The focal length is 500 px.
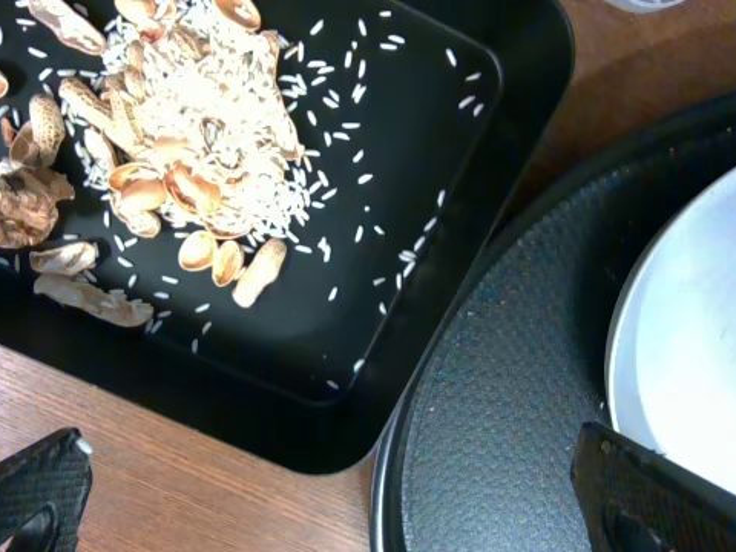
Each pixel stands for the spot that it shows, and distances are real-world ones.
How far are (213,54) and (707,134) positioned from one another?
0.198 metres

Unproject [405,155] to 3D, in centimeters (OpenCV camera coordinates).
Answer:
(1.5, -4.9, 20.5)

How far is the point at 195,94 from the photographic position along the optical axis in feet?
0.605

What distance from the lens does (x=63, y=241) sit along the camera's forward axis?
7.93 inches

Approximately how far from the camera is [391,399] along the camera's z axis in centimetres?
18.9

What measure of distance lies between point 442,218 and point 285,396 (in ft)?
0.340

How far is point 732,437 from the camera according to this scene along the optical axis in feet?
0.782

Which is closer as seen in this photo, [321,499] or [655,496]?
[655,496]

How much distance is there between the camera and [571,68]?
16.2 cm

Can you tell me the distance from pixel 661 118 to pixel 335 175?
0.129 meters

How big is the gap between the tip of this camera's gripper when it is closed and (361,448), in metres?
0.100

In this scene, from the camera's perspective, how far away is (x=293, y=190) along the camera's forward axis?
20.3 cm

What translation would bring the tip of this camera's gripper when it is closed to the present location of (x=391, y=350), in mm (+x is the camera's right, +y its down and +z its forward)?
(17, -3, 113)

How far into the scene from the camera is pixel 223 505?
0.232m

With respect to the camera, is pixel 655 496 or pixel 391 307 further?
pixel 391 307

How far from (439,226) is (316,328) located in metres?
0.068

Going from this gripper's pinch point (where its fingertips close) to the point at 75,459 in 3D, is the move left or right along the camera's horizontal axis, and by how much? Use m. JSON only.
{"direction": "left", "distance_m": 0.046}

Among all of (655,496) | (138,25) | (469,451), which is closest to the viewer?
(655,496)

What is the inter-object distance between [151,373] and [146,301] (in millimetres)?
33

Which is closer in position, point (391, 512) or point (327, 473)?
point (327, 473)

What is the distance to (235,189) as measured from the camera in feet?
0.648

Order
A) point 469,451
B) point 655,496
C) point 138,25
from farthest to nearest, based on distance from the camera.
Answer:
point 469,451 > point 138,25 > point 655,496

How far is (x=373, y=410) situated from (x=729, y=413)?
0.545 feet

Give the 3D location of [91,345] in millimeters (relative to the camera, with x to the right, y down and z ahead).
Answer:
(-111, 28, 192)

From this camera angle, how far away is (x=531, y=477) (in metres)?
0.237

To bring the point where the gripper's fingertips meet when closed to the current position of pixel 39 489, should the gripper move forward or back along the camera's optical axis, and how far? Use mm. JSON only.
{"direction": "back", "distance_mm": 19}

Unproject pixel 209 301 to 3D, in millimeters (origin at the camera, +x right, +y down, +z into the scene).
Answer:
(-69, 11, 211)
